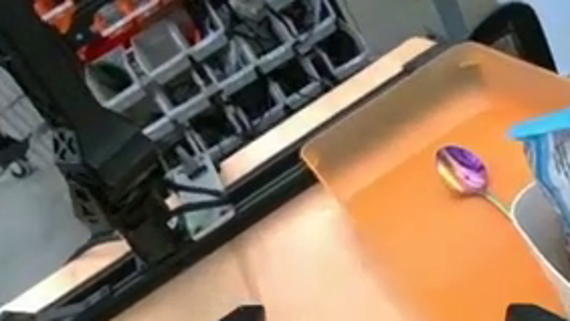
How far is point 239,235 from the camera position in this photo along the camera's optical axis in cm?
66.3

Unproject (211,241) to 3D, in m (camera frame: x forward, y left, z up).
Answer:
(0.662, 0.074, -0.083)

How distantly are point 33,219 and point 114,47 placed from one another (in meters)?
1.708

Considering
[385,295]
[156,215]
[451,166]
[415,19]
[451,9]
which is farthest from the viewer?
[415,19]

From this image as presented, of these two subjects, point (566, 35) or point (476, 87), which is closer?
point (476, 87)

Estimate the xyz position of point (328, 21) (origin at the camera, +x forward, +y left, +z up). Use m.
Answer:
(2.306, -0.154, 0.478)

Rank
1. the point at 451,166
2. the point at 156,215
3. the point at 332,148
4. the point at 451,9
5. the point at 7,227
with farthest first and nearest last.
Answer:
the point at 7,227, the point at 451,9, the point at 156,215, the point at 332,148, the point at 451,166

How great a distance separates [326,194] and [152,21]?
1.711 metres

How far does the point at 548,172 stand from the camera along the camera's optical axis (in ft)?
1.062

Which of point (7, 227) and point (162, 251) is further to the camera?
point (7, 227)

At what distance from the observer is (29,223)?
356.7 centimetres

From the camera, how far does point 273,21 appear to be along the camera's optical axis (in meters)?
2.300

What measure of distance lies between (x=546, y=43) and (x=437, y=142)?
0.188 metres

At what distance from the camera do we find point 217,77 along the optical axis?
2279 mm

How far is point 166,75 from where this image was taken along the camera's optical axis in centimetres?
223.3

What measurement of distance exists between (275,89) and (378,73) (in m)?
1.537

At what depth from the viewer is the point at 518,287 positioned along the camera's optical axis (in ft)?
1.364

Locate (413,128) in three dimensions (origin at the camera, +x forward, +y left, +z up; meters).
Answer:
(0.621, -0.123, 0.030)

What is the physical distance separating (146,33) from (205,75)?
0.232 metres

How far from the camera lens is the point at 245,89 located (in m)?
2.313

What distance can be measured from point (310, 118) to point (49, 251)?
2.582 metres

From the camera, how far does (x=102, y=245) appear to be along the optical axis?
0.797m

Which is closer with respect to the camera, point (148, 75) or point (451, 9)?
point (148, 75)
